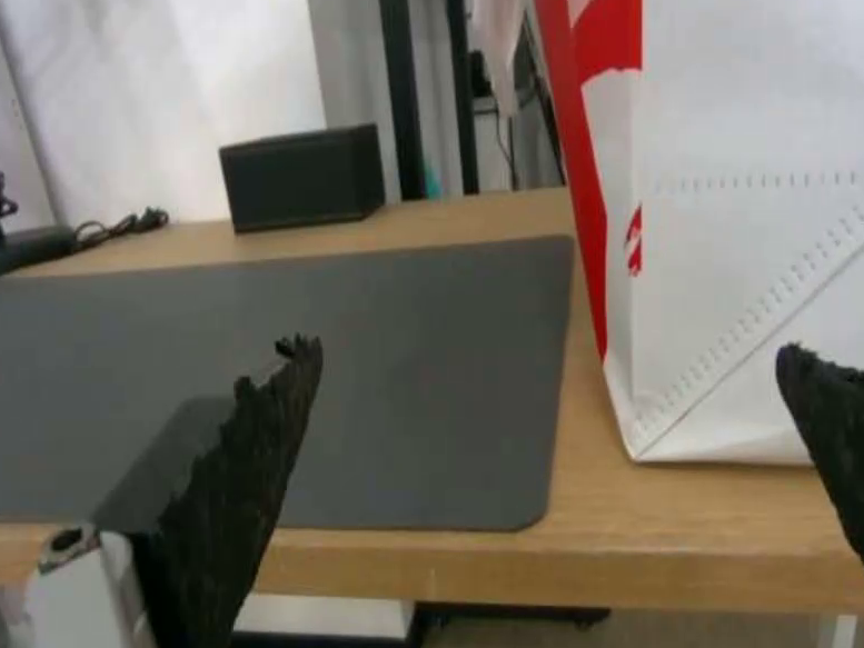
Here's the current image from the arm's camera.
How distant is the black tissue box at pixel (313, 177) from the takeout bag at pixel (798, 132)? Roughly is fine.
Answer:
About 0.71 m
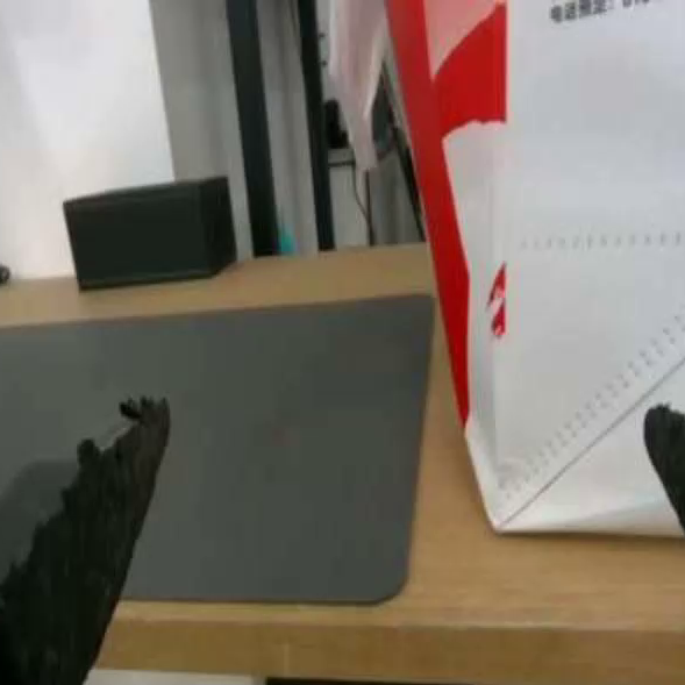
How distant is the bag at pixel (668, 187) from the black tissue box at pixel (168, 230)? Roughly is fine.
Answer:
About 0.70 m
